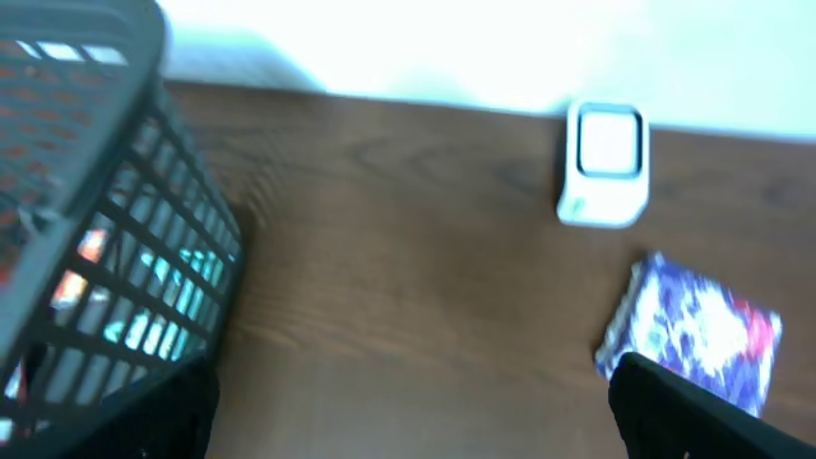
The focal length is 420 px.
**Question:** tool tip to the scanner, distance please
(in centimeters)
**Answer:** approx. 42.2 centimeters

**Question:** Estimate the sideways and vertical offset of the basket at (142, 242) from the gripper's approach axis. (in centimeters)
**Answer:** left 17.8 centimeters / down 5.6 centimeters

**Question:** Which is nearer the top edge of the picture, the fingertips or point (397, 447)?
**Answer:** the fingertips

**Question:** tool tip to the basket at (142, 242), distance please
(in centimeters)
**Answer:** approx. 25.2 centimeters

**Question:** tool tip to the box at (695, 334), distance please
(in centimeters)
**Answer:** approx. 38.4 centimeters

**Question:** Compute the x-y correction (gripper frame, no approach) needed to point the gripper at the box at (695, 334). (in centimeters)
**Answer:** right 25.8 centimeters / down 17.7 centimeters

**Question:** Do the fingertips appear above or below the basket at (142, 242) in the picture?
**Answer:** below

